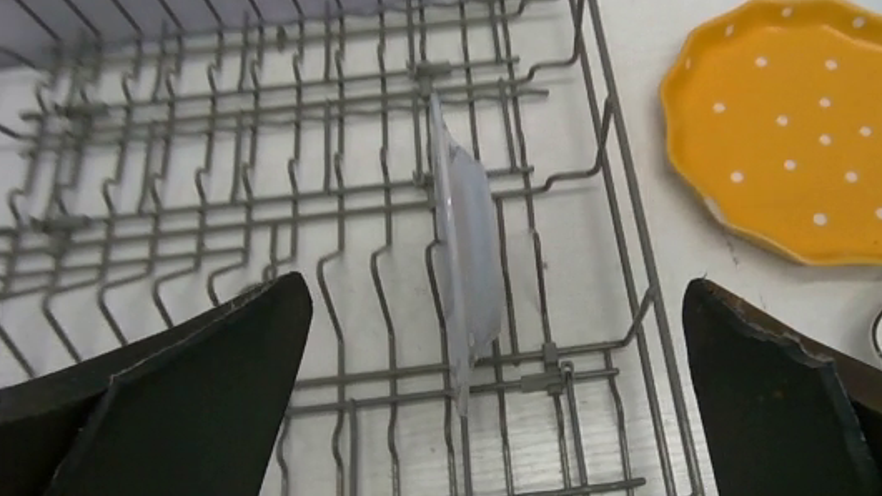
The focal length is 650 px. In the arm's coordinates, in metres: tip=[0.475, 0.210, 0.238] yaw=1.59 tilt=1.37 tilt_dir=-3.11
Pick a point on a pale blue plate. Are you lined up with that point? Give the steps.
Pale blue plate: pixel (455, 247)
Where the gripper would land if lowered straight down: (537, 445)
Offset right in the picture ~ -0.023 m
Offset up in the picture ~ 0.047 m
Picture right, in the arm's axes = (cos(yaw), sin(yaw)) = (cos(1.59), sin(1.59)) = (-0.019, 1.000)
Picture up, in the arm's axes = (-sin(yaw), cos(yaw)) = (-1.000, -0.019)
Move = offset right * picture right + offset up * picture up = -0.023 * (-0.019, 1.000) + 0.047 * (-1.000, -0.019) = (-0.047, -0.024) m
Goal = tip + move = (0.475, 0.210) + (-0.047, -0.024) = (0.428, 0.186) m
Distance to move = sqrt((-0.047)**2 + (-0.024)**2) = 0.053 m
Lined up (within 0.02 m)? 0.053 >= 0.02, so no
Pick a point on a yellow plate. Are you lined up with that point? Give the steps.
Yellow plate: pixel (821, 130)
Where the gripper would land if lowered straight down: (537, 445)
Offset right in the picture ~ 0.180 m
Offset up in the picture ~ 0.186 m
Picture right, in the arm's axes = (cos(yaw), sin(yaw)) = (cos(1.59), sin(1.59)) = (-0.019, 1.000)
Picture up, in the arm's axes = (-sin(yaw), cos(yaw)) = (-1.000, -0.019)
Move = offset right * picture right + offset up * picture up = 0.180 * (-0.019, 1.000) + 0.186 * (-1.000, -0.019) = (-0.189, 0.176) m
Goal = tip + move = (0.475, 0.210) + (-0.189, 0.176) = (0.286, 0.386) m
Distance to move = sqrt((-0.189)**2 + 0.176**2) = 0.258 m
Lined up (within 0.02 m)? 0.258 >= 0.02, so no
